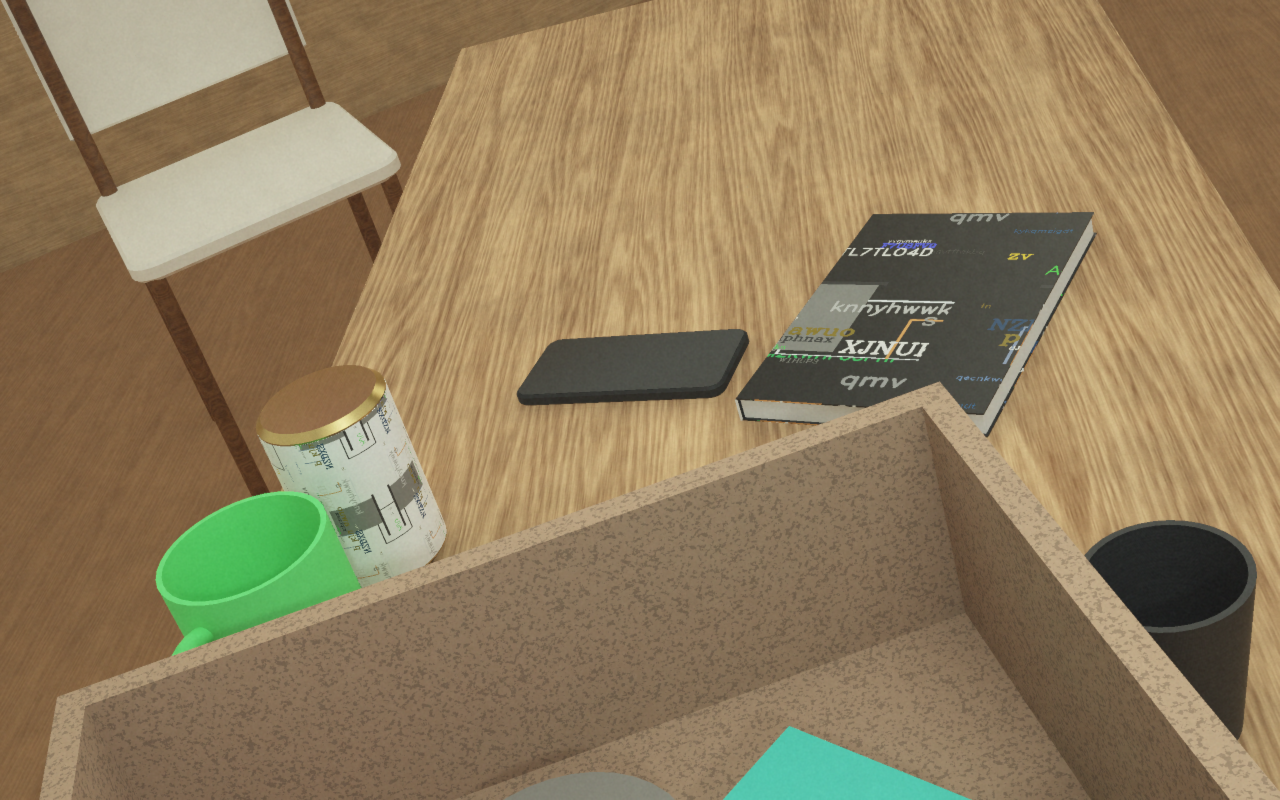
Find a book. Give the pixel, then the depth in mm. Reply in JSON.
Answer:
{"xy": [923, 315], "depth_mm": 938}

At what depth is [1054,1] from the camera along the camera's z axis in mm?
1345

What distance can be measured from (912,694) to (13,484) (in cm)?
250.3

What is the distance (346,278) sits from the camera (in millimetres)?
3234

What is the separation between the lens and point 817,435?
67.4cm

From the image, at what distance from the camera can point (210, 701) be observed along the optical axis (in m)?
0.664

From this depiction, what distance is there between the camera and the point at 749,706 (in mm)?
717

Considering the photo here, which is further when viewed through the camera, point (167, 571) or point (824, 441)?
point (167, 571)

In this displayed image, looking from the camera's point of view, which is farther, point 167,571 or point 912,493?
point 167,571

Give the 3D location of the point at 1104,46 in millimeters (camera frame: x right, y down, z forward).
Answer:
(366, -278, 1237)

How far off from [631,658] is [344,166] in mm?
1848

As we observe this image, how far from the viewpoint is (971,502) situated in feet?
2.112

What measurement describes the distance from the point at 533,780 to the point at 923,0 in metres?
0.948

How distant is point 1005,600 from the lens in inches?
25.39

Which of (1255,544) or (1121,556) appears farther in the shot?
(1255,544)

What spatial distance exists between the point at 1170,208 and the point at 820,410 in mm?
286

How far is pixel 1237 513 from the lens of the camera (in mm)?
742

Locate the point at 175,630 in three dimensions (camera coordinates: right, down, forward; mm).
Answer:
(-686, 340, 2318)
